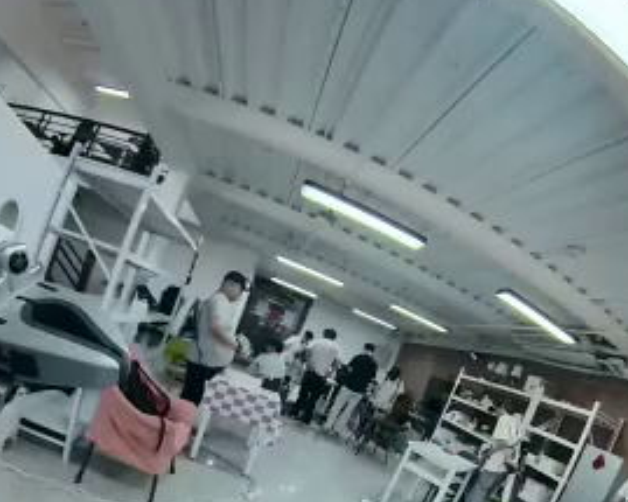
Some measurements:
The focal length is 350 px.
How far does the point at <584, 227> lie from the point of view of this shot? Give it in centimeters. about 283.4 centimeters
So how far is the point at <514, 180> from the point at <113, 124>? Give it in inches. about 352.3 inches
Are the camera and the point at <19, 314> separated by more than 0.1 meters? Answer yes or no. yes
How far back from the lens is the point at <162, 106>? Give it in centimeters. about 364.8 centimeters
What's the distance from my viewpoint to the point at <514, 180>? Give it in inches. about 112.8 inches
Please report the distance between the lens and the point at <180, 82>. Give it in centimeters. about 346.6 centimeters
